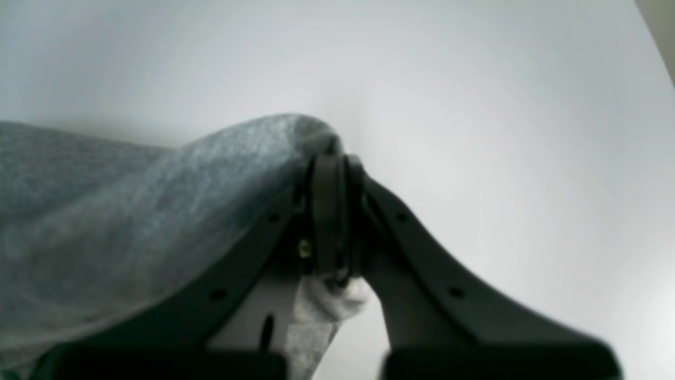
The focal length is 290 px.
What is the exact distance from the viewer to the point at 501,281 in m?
0.211

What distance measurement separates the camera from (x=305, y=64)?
244 millimetres

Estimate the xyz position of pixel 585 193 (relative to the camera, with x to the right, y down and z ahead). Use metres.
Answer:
(0.219, 0.003, 0.254)

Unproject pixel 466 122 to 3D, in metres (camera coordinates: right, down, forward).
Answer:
(0.114, -0.060, 0.256)

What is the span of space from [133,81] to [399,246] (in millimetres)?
236

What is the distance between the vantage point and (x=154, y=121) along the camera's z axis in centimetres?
20.3

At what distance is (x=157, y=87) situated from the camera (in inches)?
8.38

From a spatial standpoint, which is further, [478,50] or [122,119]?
[478,50]

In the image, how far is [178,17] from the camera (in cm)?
23.7

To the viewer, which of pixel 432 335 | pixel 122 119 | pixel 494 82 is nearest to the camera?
pixel 432 335

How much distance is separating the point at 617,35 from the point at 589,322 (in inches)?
13.69

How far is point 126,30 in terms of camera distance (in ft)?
0.734

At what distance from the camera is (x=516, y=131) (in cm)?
26.4

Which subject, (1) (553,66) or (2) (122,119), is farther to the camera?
(1) (553,66)

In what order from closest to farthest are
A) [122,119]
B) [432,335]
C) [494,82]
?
[432,335]
[122,119]
[494,82]

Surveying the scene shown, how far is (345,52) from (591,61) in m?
0.284

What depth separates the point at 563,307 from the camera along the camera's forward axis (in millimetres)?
213

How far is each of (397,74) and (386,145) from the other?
75 millimetres

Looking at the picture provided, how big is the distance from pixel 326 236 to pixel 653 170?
37.0 cm

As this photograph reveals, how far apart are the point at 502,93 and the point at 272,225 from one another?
0.282m

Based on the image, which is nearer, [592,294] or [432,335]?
[432,335]

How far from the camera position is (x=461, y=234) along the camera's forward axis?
0.218 meters

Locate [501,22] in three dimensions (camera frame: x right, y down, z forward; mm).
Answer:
(176, -182, 310)
